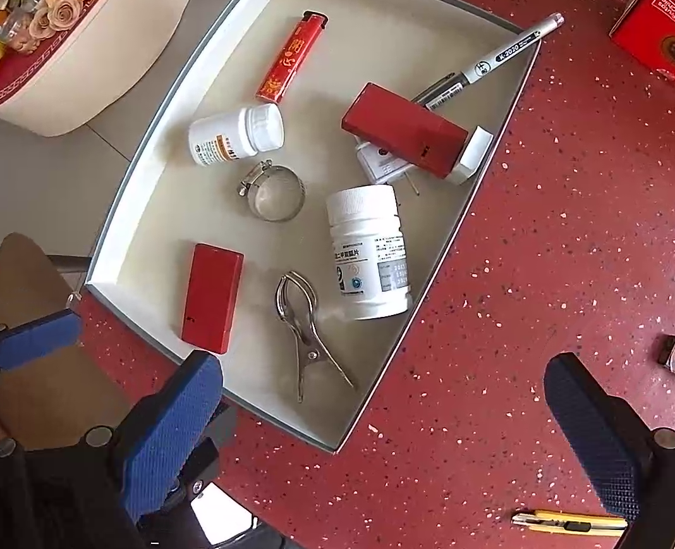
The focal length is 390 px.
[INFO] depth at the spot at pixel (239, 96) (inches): 10.0
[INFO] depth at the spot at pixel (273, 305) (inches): 9.9
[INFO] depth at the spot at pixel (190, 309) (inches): 9.9
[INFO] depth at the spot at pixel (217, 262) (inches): 9.7
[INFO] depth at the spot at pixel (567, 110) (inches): 8.6
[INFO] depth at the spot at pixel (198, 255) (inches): 9.8
